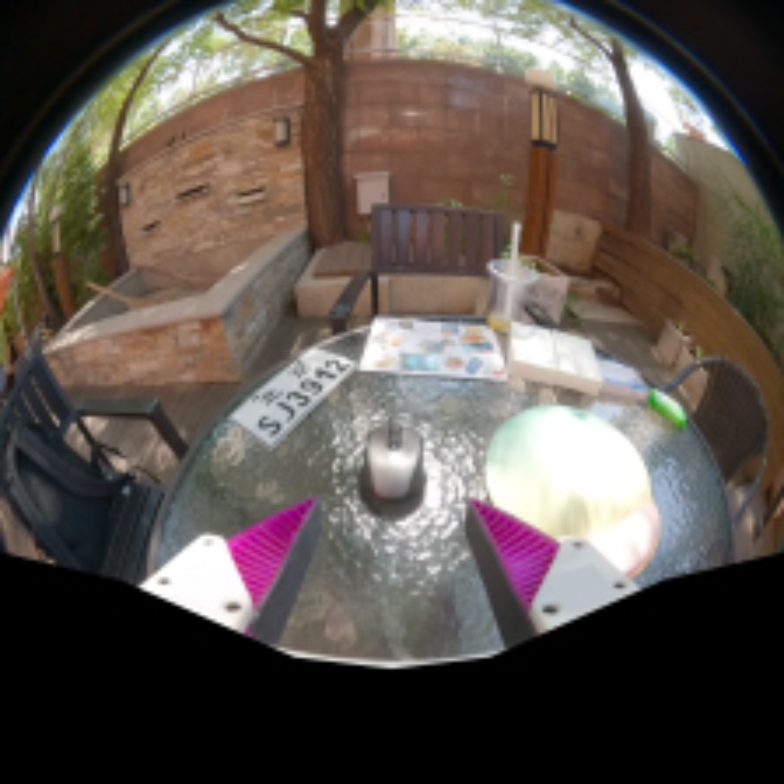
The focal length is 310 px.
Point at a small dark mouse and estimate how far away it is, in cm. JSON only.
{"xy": [393, 470], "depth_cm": 26.4}
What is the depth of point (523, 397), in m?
0.383
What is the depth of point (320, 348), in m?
0.469
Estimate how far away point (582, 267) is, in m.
2.881
